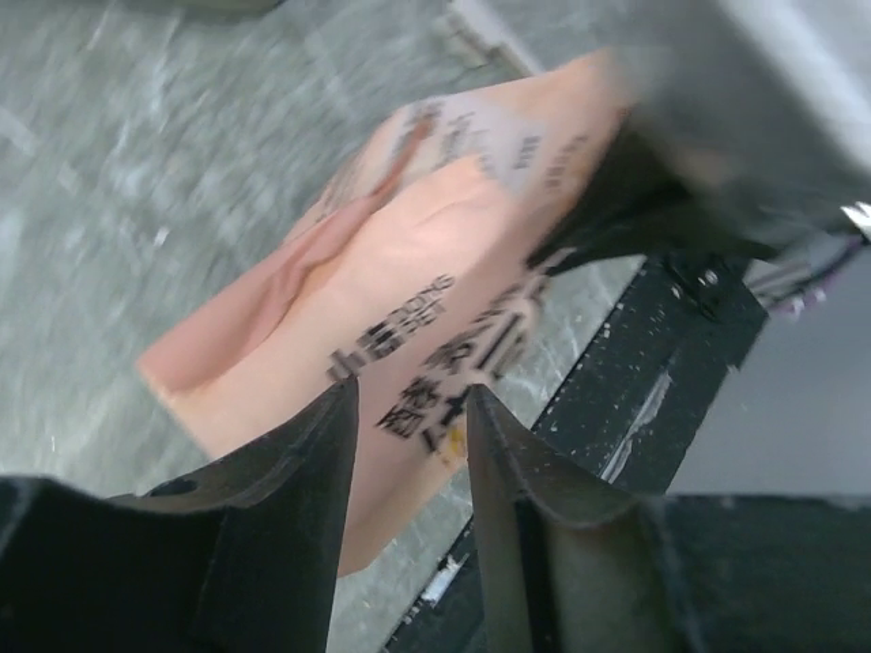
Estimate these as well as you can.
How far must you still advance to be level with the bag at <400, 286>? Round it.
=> 3 in
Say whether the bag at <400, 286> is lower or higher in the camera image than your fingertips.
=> higher
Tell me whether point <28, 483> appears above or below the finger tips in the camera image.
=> below
